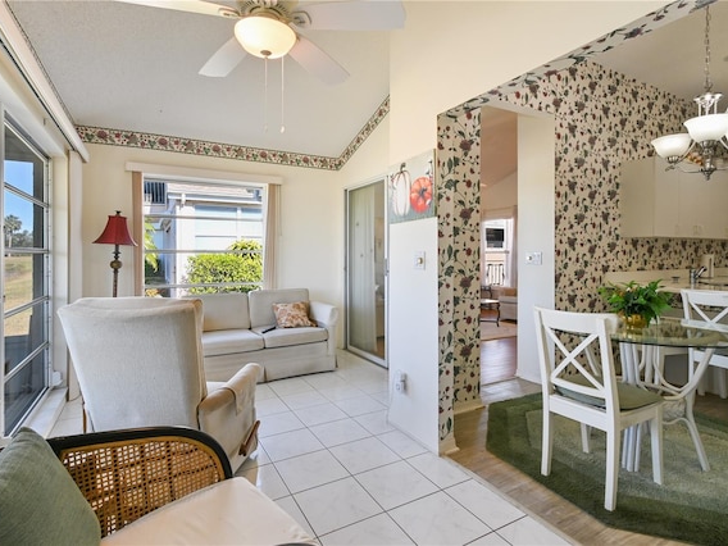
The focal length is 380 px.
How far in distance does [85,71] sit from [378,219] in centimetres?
295

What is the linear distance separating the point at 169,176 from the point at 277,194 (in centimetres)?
119

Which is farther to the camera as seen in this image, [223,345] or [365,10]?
[223,345]

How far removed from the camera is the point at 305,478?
2156mm

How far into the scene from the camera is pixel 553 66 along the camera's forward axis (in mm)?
1666

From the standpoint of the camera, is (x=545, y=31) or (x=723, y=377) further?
(x=723, y=377)

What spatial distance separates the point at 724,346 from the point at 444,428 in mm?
1542

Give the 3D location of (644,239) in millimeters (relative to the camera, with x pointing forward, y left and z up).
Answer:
(4034, -2985, 361)

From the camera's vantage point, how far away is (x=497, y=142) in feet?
19.3

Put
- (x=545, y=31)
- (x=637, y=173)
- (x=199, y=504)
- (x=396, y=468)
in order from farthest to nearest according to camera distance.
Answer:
(x=637, y=173)
(x=396, y=468)
(x=545, y=31)
(x=199, y=504)

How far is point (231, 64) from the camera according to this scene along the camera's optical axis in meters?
2.20

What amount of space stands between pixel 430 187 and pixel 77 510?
85.1 inches

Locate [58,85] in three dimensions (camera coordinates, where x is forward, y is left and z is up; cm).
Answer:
(322, 253, 155)

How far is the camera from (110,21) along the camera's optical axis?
2676 millimetres

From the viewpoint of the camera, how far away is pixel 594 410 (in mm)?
1902

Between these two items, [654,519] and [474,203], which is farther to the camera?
[474,203]

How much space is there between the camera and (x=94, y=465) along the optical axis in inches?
51.3

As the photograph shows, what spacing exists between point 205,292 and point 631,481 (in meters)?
4.34

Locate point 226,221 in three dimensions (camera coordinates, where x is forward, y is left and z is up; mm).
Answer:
(4804, 1709, 645)

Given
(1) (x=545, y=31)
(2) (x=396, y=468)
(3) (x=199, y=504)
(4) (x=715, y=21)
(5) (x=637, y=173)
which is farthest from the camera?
(5) (x=637, y=173)

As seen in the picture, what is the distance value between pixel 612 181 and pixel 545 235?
3.46 ft

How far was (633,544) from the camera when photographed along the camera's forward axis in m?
1.62

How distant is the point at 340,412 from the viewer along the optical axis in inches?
122
